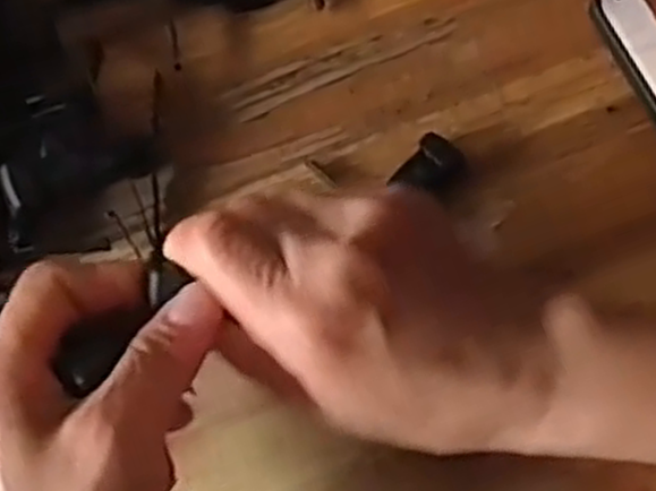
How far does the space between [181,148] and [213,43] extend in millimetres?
55

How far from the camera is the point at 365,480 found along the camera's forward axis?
32.6 cm

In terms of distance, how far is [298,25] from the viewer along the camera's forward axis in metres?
0.418

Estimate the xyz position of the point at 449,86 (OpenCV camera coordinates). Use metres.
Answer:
(0.055, -0.071, 0.401)

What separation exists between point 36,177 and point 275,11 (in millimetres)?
135

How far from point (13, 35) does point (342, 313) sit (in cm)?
23.4

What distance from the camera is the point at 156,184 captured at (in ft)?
1.255

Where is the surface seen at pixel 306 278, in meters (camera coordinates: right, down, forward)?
(-0.006, 0.009, 0.251)

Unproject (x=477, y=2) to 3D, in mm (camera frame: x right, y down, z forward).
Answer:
(71, -114, 419)

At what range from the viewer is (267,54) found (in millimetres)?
413

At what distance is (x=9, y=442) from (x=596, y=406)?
167 mm

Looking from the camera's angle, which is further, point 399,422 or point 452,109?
point 452,109

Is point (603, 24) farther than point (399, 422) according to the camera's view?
Yes

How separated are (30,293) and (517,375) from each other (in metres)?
0.144

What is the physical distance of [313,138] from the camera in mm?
396

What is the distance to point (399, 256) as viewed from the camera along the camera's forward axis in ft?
0.851

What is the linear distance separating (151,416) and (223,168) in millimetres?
158

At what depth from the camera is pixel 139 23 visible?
41.7cm

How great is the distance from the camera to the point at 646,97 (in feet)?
1.238

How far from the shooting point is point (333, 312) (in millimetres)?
249
